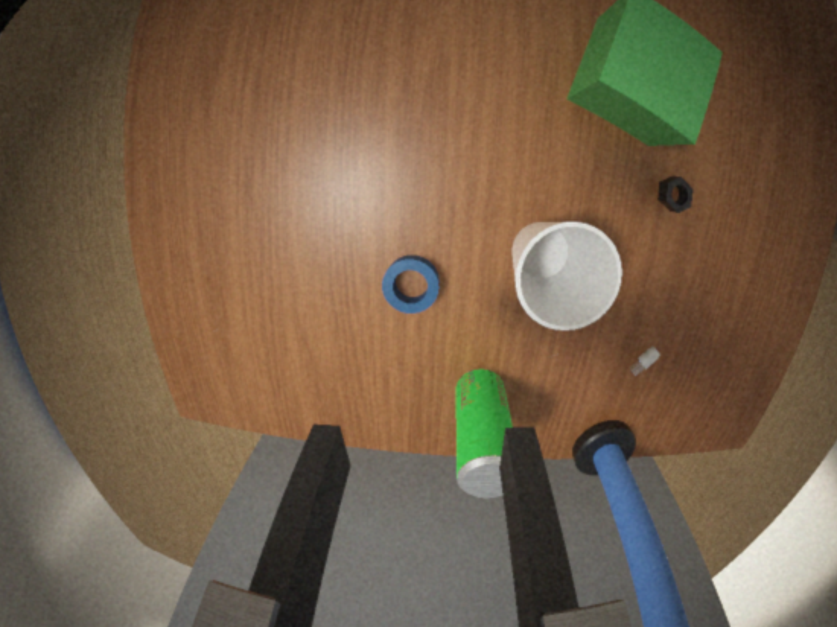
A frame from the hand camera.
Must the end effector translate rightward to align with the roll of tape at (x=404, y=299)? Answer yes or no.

no

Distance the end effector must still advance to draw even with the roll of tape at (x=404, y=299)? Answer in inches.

around 8.1 in

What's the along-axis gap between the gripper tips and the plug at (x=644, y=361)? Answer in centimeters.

around 20.2 cm

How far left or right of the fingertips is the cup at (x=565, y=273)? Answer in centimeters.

11.8 cm to the right

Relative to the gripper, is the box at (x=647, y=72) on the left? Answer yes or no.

no

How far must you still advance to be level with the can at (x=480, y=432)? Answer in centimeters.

around 11.2 cm

